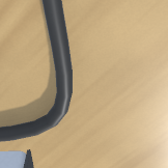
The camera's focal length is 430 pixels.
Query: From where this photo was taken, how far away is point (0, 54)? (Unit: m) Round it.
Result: Maybe 0.16 meters.
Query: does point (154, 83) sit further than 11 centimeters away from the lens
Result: Yes.
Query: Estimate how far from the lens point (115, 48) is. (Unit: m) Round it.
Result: It's 0.16 meters away.
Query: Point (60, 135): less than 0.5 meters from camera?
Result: Yes.
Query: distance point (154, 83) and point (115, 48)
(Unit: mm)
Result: Close to 24 millimeters.
